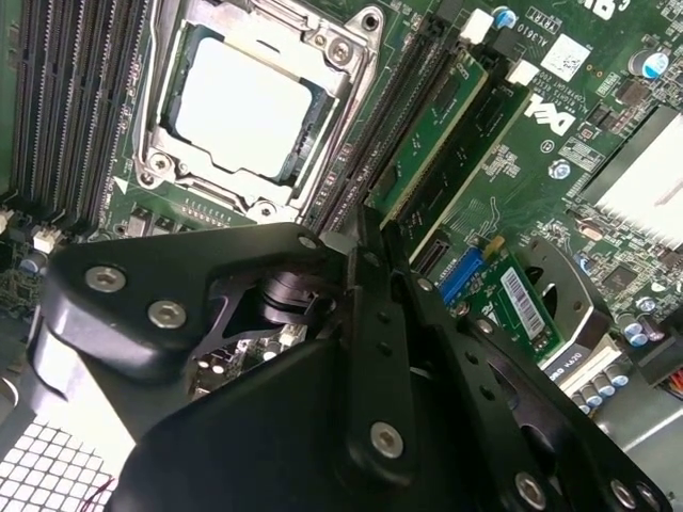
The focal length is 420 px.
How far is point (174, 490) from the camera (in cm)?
5.2
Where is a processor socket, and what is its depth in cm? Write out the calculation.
Pixel: (264, 84)
Edges: (152, 81), (350, 120)
Span in pixels = √((350 − 152)² + (120 − 81)²) = 202 px
Actual span ≈ 7.5 cm
Distance from the camera = focal length × actual span / span in pixels = 420 × 7.5 / 202 = 15.6 cm
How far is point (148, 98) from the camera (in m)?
0.159
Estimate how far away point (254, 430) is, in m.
0.065
